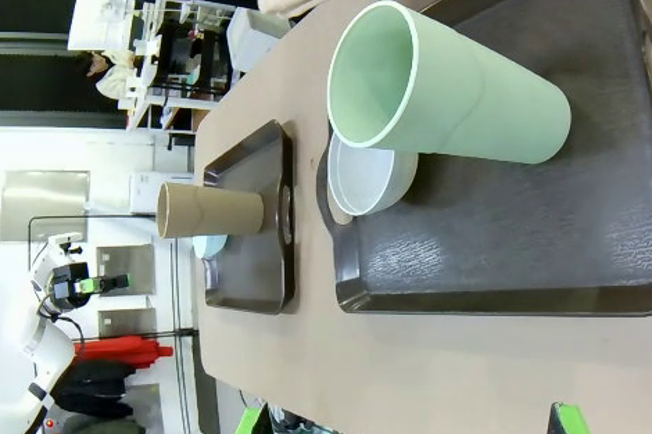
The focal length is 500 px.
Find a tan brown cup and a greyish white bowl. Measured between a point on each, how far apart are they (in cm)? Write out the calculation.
Tan brown cup: at (210, 212), depth ≈ 71.0 cm
Greyish white bowl: at (366, 182), depth ≈ 50.8 cm
Gap across the image ≈ 24.9 cm
Depth gap = 71.0 − 50.8 = 20.2 cm
Total distance = √(gap across the image² + depth gap²) = √(24.9² + 20.2²) = 32.1 cm
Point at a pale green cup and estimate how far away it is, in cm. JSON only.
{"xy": [452, 81], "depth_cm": 25.3}
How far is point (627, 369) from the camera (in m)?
0.32
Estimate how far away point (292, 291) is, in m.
0.70
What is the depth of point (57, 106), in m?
3.44
